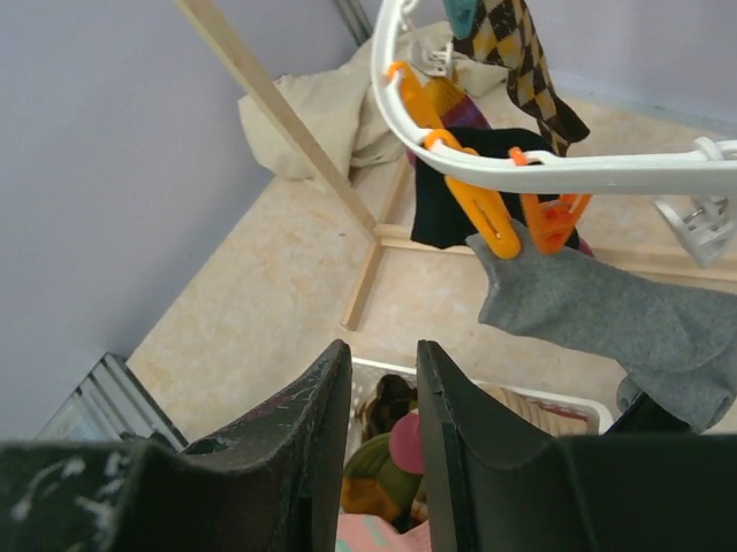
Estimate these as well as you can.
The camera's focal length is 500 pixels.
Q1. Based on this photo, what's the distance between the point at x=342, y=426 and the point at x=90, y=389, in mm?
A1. 854 mm.

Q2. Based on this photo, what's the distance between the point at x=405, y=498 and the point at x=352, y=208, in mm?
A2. 341 mm.

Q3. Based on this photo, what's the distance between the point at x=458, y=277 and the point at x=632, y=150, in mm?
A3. 273 mm.

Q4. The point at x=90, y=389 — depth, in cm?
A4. 83.8 cm.

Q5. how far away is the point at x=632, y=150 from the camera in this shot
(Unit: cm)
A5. 60.9 cm.

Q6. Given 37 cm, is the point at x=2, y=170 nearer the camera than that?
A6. No.

